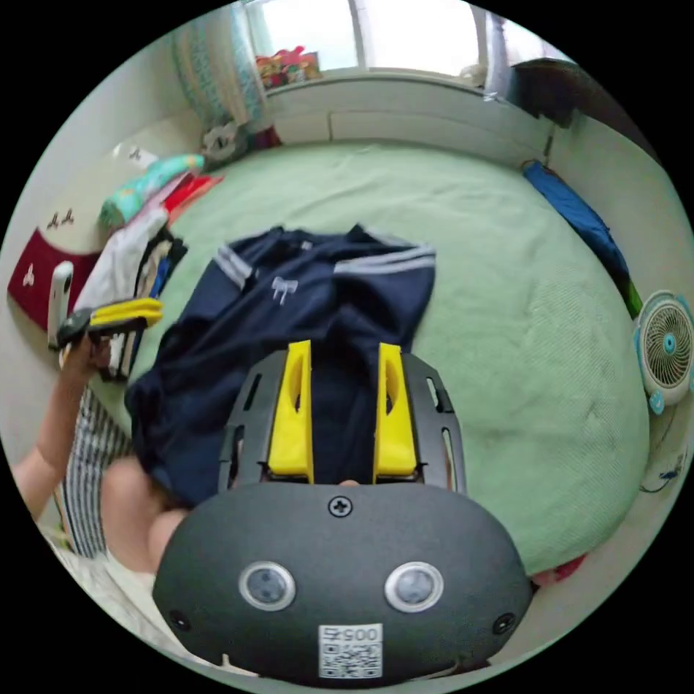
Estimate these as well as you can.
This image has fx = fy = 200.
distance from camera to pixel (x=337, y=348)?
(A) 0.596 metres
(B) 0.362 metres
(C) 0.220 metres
(C)
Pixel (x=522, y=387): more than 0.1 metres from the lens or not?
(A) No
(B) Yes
(B)
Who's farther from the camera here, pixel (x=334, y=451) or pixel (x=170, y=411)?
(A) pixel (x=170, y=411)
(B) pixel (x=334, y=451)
(A)
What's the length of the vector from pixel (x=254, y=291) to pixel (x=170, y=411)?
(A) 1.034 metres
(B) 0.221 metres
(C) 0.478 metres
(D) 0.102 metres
(B)
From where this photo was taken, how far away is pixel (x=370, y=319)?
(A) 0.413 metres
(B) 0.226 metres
(B)
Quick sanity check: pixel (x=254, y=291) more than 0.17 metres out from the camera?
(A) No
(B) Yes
(B)
